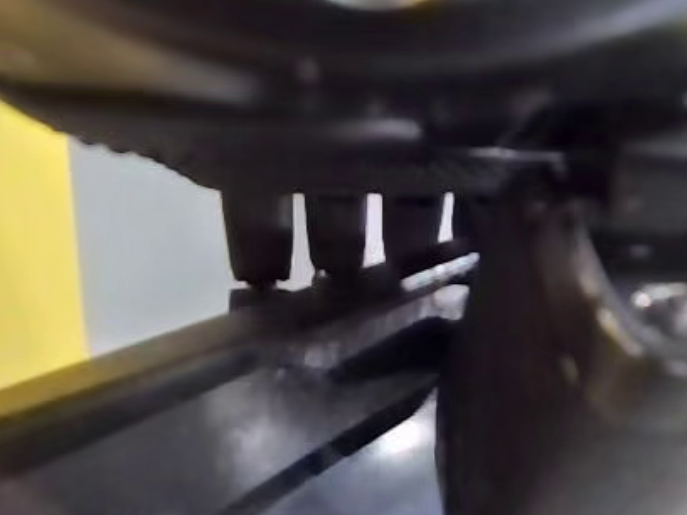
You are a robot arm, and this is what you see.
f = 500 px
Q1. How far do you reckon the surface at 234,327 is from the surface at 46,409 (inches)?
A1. 1 inch

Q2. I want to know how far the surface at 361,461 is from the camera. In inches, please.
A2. 4 inches

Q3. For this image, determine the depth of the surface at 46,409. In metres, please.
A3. 0.07 metres

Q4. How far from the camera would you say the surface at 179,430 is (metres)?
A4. 0.08 metres

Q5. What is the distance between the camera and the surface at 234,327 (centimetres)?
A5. 8 centimetres

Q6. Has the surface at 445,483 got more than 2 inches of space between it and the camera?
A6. yes

